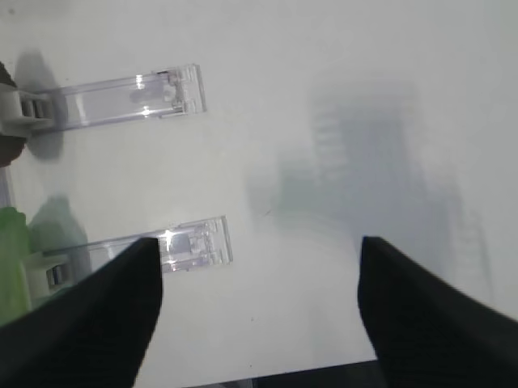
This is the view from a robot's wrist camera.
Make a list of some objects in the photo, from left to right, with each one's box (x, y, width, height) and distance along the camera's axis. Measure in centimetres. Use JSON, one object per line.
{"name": "green object", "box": [0, 207, 30, 119], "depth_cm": 27.4}
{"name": "dark brown object", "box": [0, 62, 26, 105], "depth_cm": 28.5}
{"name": "clear plastic holder", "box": [0, 167, 11, 42], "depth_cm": 32.0}
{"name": "clear plastic holder", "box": [39, 64, 167, 68], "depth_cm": 31.8}
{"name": "clear plastic holder", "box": [43, 216, 190, 65], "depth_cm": 32.2}

